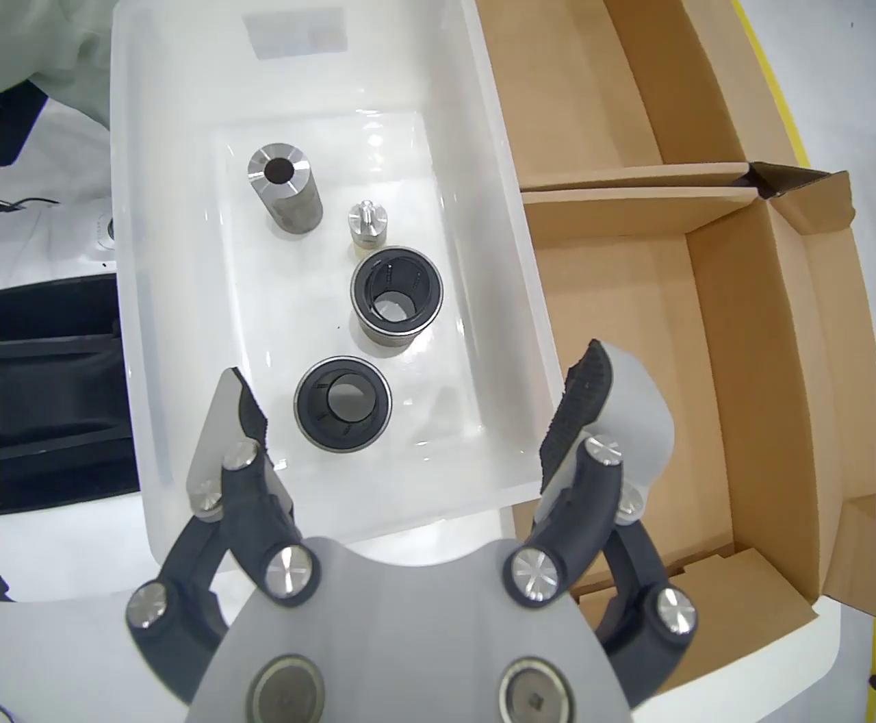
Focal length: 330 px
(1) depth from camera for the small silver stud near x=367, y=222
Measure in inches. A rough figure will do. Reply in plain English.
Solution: Relative to the camera, the small silver stud near x=367, y=222 sits at a depth of 8 in.
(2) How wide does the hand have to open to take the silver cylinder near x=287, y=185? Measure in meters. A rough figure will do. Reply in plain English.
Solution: The physical width of the silver cylinder near x=287, y=185 comes out to 0.04 m.
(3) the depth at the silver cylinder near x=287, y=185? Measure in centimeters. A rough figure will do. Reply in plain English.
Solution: The silver cylinder near x=287, y=185 sits 20 cm from the camera.
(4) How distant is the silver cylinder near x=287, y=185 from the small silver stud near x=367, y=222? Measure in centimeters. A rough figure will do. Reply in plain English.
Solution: As the crow flies, the small silver stud near x=367, y=222 to the silver cylinder near x=287, y=185 is 5 cm.
